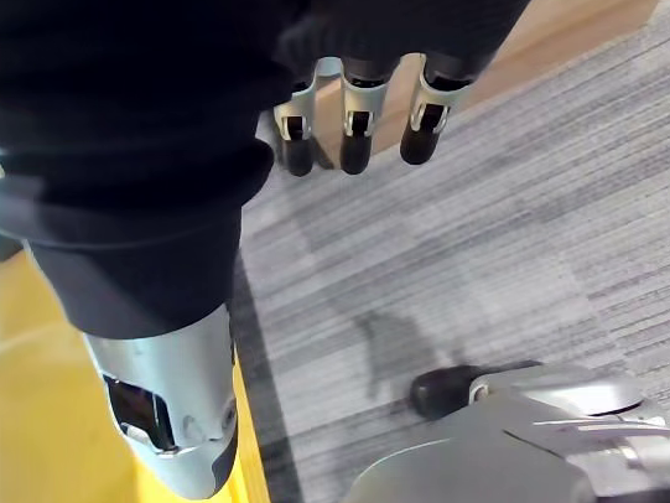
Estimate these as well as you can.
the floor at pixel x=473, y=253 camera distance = 606mm.
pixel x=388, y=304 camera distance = 624mm.
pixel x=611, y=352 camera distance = 524mm.
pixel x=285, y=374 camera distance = 642mm.
